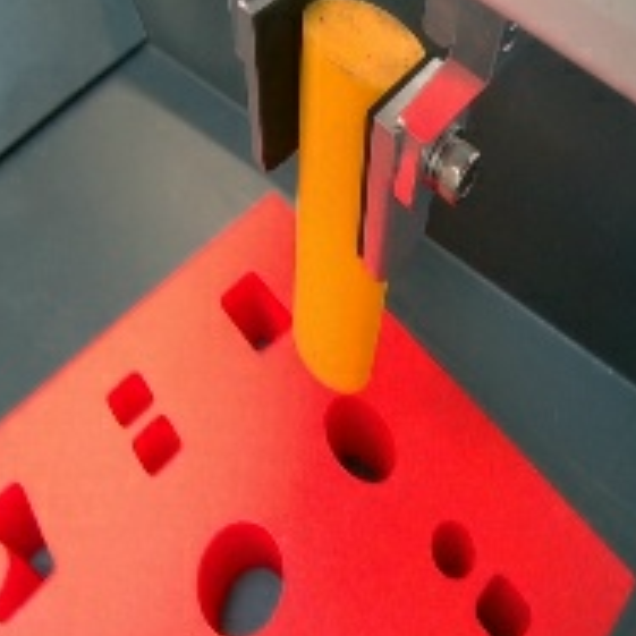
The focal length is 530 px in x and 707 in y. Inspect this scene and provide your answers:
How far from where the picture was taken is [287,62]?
0.470 feet

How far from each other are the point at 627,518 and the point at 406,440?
127 millimetres

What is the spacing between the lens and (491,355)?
0.32 meters

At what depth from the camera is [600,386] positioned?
1.008 feet

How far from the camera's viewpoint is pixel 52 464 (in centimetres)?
24.3

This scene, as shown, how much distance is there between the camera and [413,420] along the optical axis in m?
0.25

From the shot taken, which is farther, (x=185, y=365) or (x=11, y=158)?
(x=11, y=158)

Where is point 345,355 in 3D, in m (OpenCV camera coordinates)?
(0.010, 0.010, 0.193)

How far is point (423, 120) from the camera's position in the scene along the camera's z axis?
0.11 meters

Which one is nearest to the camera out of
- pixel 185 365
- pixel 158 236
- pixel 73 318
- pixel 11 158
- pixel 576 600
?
pixel 576 600

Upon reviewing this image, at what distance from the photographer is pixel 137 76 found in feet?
1.48

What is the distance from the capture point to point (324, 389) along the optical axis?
256 millimetres

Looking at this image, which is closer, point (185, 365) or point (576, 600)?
point (576, 600)

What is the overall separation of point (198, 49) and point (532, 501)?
359 mm

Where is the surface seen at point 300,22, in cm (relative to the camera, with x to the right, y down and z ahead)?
(-0.5, -5.9, 13.9)

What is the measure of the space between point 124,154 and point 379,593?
0.32m

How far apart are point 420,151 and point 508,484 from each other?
6.29 inches

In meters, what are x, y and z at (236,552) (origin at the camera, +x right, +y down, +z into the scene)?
(-0.038, 0.081, 0.246)

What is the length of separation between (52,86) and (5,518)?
29.0 cm

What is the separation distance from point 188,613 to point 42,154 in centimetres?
31.8

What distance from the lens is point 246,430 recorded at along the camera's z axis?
9.77 inches

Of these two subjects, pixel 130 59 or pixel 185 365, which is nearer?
pixel 185 365

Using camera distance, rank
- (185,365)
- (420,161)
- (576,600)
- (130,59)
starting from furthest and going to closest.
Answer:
(130,59) → (185,365) → (576,600) → (420,161)
